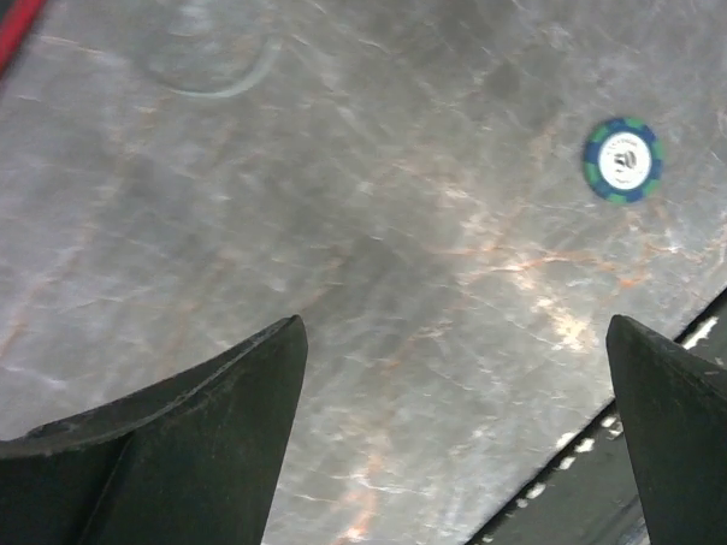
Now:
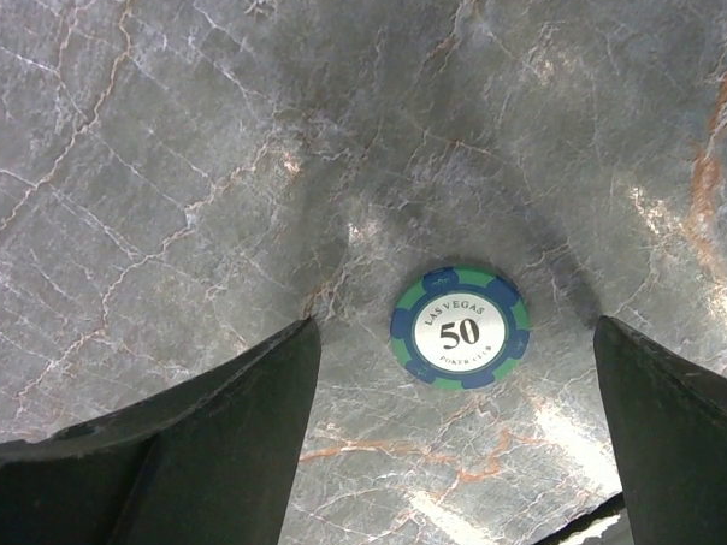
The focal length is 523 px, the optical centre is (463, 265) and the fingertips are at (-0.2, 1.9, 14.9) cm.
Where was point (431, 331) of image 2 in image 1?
[609, 159]
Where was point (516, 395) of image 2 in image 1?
[653, 213]
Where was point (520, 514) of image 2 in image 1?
[655, 318]
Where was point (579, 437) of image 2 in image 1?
[690, 248]
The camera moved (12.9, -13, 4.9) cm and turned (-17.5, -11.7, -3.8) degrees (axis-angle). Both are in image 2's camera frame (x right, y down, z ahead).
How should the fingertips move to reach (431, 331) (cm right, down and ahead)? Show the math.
Match in image 1: (609, 159)
Lens distortion: small
With the camera's turn undone = (609, 159) rotated by (17.5, 11.7, 3.8) degrees = (776, -28)
Parallax in y = -28 - 331 = -359 px
Pixels from centre = -28 - 265 = -293 px
Depth = (focal length × move down - pixels from centre × move ahead) / parallax = (523 × (-13) - (-293) × 4.9) / (-359) = (-6799 - (-1435.7)) / (-359) = -5363.3 / (-359) = 14.9 cm
Right of the camera = (x - centre x) × depth / focal length = (431 - 463) × 14.9 / 523 = -0.9 cm
Down from the camera = (y - centre y) × depth / focal length = (331 - 265) × 14.9 / 523 = 1.9 cm
From the fingertips = (right, down, depth) - fingertips = (-0.9, 1.9, 14.9) - (-0.2, 1.9, 14.9) = (-0.7, 0.0, 0.0) cm
If I closed now, would that point be between the fingertips? yes
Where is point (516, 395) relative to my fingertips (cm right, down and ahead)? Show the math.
Match in image 1: (653, 213)
Lens distortion: small
With the camera's turn undone = (653, 213) rotated by (17.5, 11.7, 3.8) degrees = (819, 45)
Parallax in y = 45 - 395 = -350 px
Pixels from centre = 45 - 265 = -220 px
Depth = (focal length × move down - pixels from centre × move ahead) / parallax = (523 × (-13) - (-220) × 4.9) / (-350) = (-6799 - (-1078)) / (-350) = -5721 / (-350) = 16.3 cm
Right of the camera = (x - centre x) × depth / focal length = (516 - 463) × 16.3 / 523 = 1.7 cm
Down from the camera = (y - centre y) × depth / focal length = (395 - 265) × 16.3 / 523 = 4.1 cm
From the fingertips = (right, down, depth) - fingertips = (1.7, 4.1, 16.3) - (-0.2, 1.9, 14.9) = (1.9, 2.2, 1.4) cm
If I closed now, would that point be between the fingertips? no
